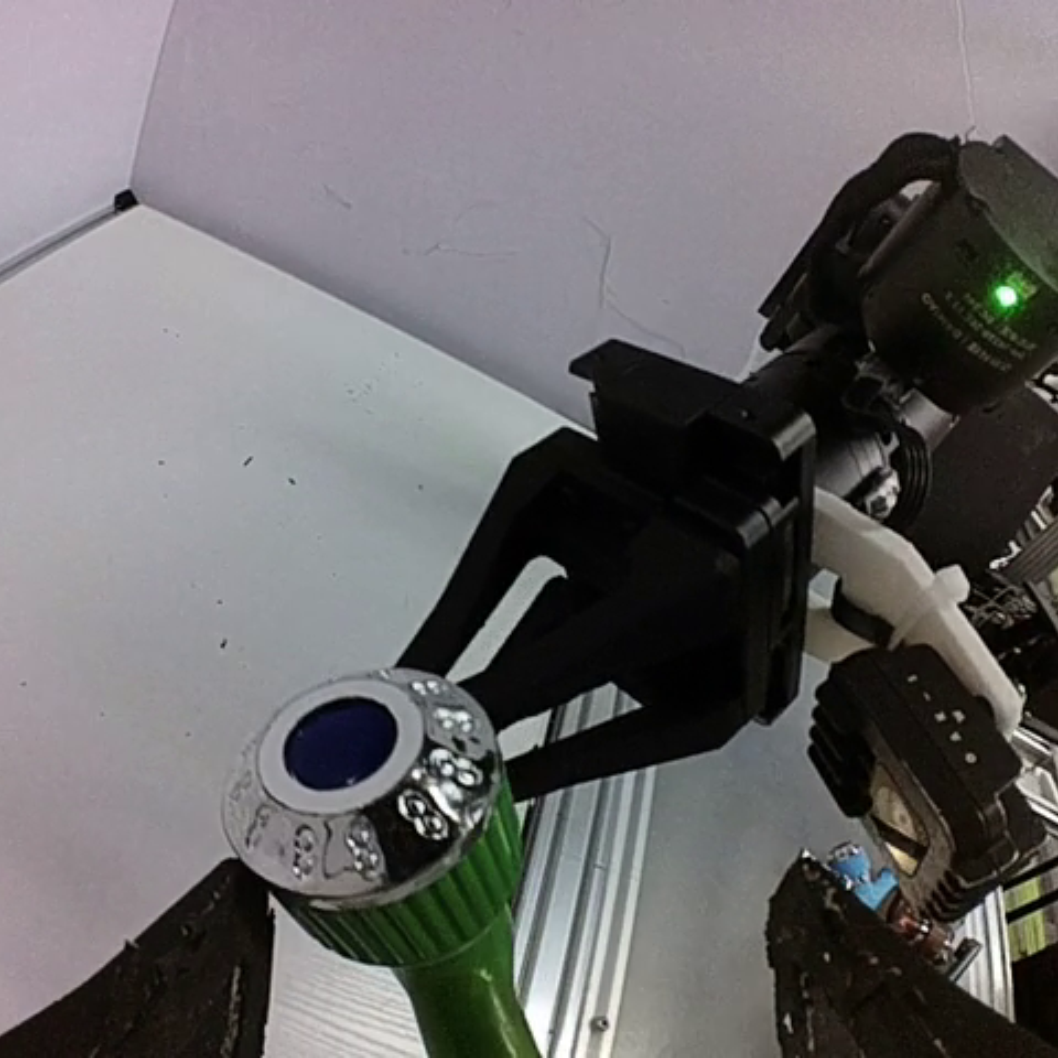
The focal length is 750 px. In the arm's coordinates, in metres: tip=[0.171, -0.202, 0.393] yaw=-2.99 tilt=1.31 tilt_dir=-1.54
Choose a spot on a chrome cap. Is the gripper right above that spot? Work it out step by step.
Chrome cap: pixel (366, 794)
Spot straight below the gripper: (515, 905)
Offset right in the picture ~ -0.025 m
Offset up in the picture ~ 0.007 m
Picture right, in the arm's axes = (cos(yaw), sin(yaw)) = (cos(-2.99), sin(-2.99)) = (-0.989, -0.151)
Picture up, in the arm's axes = (-sin(yaw), cos(yaw)) = (0.151, -0.989)
Move = offset right * picture right + offset up * picture up = -0.025 * (-0.989, -0.151) + 0.007 * (0.151, -0.989) = (0.026, -0.003) m
Goal = tip + move = (0.171, -0.202) + (0.026, -0.003) = (0.197, -0.205) m
Length of the move = sqrt(0.026**2 + (-0.003)**2) = 0.026 m
Lined up (within 0.02 m)? 0.026 >= 0.02, so no
